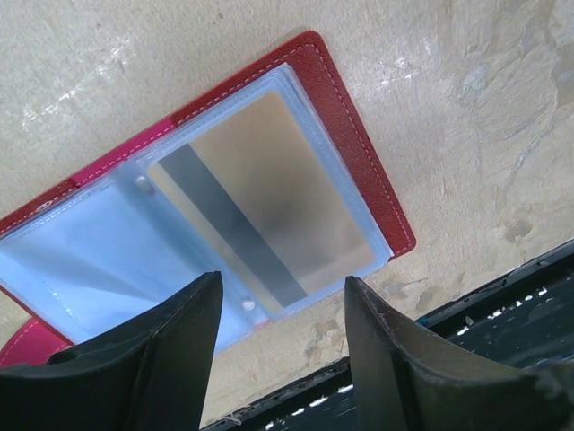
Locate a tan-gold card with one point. <275, 206>
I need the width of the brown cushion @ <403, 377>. I don't see any brown cushion in this image.
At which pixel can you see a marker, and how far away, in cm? This photo doesn't show any marker.
